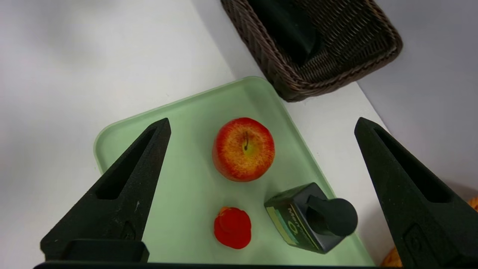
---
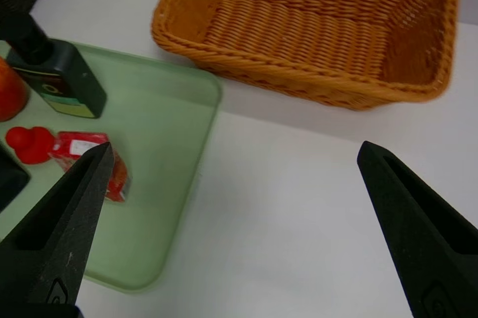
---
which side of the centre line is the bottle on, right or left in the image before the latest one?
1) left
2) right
2
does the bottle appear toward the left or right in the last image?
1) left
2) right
1
